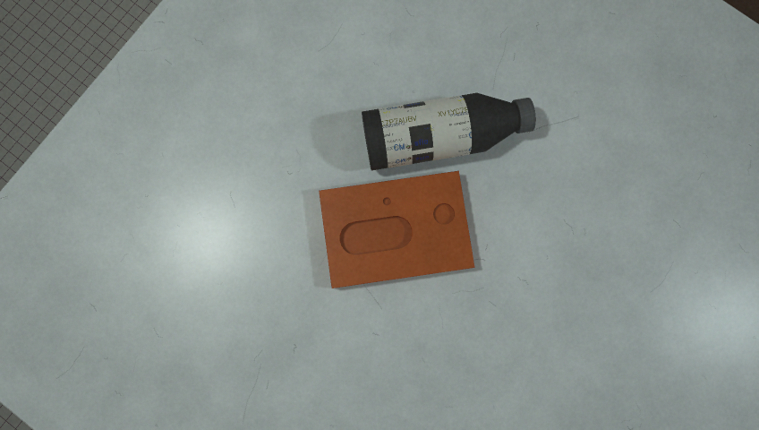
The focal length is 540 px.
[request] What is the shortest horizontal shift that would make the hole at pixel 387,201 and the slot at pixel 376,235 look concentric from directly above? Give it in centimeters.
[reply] 3 cm
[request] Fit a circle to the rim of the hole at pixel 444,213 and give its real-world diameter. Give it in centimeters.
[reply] 2 cm
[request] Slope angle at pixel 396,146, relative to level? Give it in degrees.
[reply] 33°
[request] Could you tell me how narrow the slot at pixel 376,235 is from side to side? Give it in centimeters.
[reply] 3 cm
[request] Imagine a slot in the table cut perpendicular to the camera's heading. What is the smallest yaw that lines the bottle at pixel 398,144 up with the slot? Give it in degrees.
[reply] 10°
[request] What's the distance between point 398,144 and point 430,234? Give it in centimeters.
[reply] 8 cm
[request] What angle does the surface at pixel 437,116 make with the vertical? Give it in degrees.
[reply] 81°
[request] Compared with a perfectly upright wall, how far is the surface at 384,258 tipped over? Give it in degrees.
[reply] 90°
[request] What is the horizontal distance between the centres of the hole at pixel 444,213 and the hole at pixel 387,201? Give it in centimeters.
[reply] 5 cm
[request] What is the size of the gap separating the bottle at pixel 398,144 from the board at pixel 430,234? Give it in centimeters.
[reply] 1 cm
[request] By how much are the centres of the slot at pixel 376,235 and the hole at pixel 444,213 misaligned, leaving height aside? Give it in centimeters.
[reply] 6 cm
